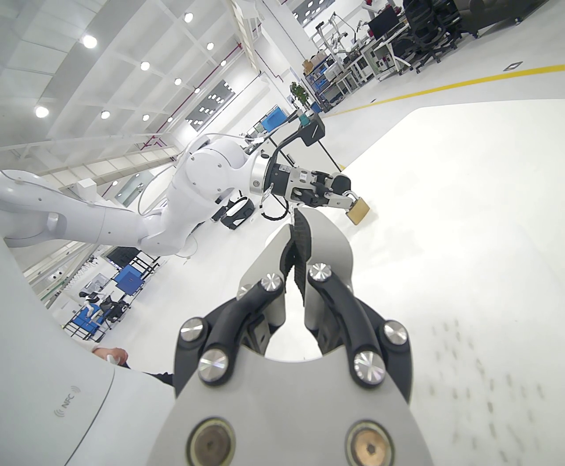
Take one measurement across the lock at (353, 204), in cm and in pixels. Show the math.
True size ~ 4.3 cm
Edges: (346, 213), (361, 197)
Size in the image = sqrt((361 - 346)**2 + (213 - 197)**2) = 22 px
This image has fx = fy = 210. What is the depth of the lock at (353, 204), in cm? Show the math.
Depth = focal length * true size / size in the image = 210 * 4.3 / 22 = 41.0 cm
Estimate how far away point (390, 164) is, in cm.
48.0
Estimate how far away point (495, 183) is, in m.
0.25
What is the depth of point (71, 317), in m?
4.14
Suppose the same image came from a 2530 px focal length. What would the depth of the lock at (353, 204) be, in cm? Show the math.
Depth = focal length * true size / size in the image = 2530 * 4.3 / 22 = 494.5 cm
